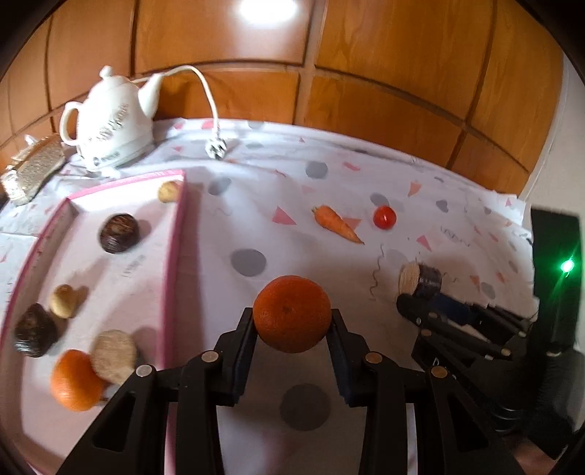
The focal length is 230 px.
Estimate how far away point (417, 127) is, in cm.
37.0
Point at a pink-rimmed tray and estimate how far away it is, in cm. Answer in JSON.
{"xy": [171, 263], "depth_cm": 14.7}
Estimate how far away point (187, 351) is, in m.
0.124
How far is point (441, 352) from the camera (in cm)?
8.9
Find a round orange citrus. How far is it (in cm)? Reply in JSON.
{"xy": [291, 313], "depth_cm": 9.5}
